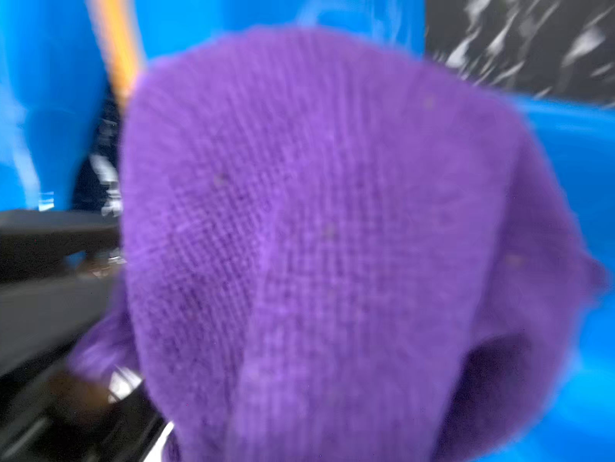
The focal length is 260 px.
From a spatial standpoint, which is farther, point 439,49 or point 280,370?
point 439,49

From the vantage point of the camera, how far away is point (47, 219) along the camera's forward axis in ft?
0.246

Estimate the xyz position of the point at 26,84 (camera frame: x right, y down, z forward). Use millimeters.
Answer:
(-157, -76, 133)

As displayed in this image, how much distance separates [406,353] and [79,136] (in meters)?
0.228

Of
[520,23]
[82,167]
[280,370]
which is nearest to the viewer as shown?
[280,370]

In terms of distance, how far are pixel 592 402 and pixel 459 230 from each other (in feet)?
0.397

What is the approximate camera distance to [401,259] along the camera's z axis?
61 mm

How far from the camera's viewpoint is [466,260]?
0.211ft

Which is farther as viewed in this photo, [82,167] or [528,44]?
[82,167]

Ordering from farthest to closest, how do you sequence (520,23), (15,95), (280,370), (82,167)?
(82,167), (15,95), (520,23), (280,370)

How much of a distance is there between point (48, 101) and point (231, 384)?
0.192m

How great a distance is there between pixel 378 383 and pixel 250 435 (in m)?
0.032

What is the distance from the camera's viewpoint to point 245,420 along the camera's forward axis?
2.34 inches

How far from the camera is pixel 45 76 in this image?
0.136m

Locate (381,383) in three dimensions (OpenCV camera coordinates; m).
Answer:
(0.017, 0.033, 0.061)

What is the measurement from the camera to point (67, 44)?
0.445 ft

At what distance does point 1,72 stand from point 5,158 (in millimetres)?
53

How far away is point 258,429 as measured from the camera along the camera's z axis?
59 millimetres

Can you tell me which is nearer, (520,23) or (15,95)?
(520,23)

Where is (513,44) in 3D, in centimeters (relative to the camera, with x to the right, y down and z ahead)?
(7.6, -6.5, 10.3)

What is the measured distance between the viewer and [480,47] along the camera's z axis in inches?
4.18

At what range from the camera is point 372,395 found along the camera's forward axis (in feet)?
0.201

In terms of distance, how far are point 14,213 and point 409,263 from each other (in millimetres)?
113
